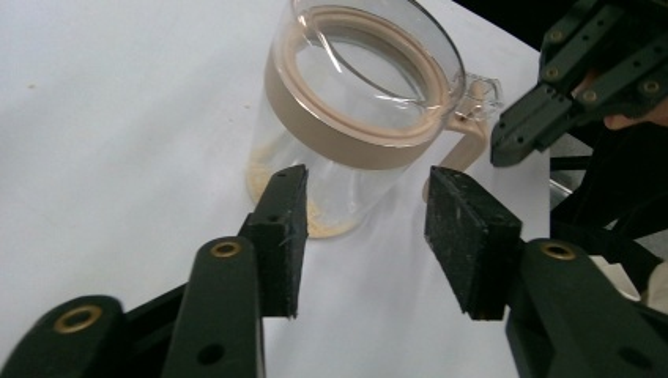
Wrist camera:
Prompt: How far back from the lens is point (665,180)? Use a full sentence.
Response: In this image, the depth of point (665,180) is roughly 38.0 cm.

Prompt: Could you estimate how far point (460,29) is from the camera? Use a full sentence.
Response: Judging by eye, point (460,29) is 37.3 cm from the camera.

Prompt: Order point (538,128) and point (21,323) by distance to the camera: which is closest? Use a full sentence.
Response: In this photo, of point (538,128) and point (21,323), the one closer to the camera is point (21,323).

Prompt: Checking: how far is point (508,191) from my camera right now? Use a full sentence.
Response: In camera coordinates, point (508,191) has a depth of 26.8 cm.

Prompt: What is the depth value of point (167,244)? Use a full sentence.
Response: The picture puts point (167,244) at a depth of 16.9 cm.

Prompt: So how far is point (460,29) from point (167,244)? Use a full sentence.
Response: Point (460,29) and point (167,244) sit about 36.5 cm from each other.

